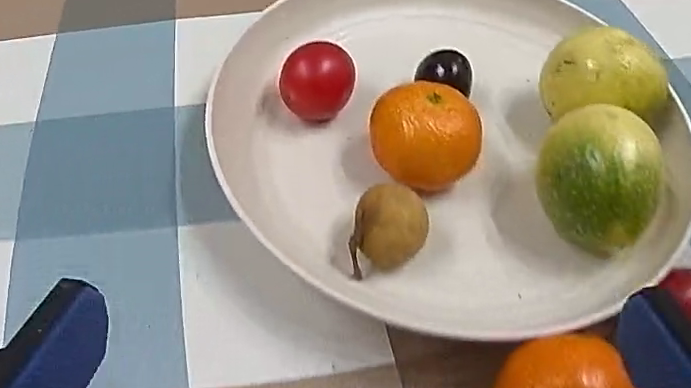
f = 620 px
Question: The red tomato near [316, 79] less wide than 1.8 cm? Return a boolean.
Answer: false

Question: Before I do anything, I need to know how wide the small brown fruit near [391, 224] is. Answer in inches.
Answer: 1.0 in

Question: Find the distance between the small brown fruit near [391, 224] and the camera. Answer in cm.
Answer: 19.6 cm

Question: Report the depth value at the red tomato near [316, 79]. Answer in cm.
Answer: 23.9 cm

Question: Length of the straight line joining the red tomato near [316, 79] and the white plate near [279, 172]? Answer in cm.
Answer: 3.9 cm

